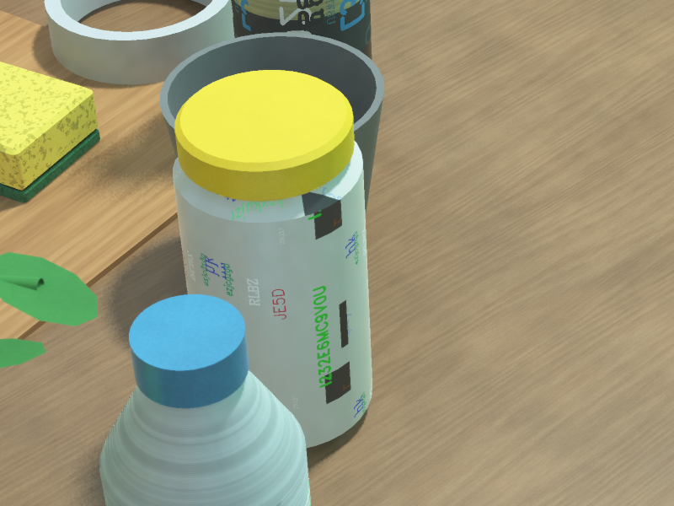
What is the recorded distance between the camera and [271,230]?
21.20 inches

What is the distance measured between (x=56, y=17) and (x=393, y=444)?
30.6 centimetres

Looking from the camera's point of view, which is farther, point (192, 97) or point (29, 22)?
point (29, 22)

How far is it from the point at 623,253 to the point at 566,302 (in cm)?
3.9

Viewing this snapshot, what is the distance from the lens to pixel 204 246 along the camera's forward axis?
0.55 m

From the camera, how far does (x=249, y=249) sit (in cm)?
54.4

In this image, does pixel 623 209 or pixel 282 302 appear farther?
pixel 623 209

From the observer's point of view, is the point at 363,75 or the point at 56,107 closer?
the point at 363,75

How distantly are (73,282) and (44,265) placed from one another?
1.0 cm

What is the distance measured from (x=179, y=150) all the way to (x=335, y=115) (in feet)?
0.17

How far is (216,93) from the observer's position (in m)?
0.56

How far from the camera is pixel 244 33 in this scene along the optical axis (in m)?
0.73

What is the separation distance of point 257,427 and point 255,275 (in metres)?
0.11

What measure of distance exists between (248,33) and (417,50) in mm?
119

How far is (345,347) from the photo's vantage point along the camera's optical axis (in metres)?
0.58

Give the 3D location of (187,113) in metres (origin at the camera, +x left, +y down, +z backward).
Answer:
(0.048, -0.045, -0.551)

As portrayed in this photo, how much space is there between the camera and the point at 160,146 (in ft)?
2.48

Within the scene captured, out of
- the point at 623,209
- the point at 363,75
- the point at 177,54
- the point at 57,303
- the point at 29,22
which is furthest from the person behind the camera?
the point at 29,22

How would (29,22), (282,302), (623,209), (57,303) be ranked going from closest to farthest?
1. (57,303)
2. (282,302)
3. (623,209)
4. (29,22)

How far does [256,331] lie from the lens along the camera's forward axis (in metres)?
0.56

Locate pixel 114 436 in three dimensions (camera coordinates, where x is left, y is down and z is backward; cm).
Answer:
(6.0, 4.9, -45.8)

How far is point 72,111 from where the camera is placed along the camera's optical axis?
73.6 centimetres

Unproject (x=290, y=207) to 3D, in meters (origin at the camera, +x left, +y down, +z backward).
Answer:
(0.015, -0.014, -0.538)
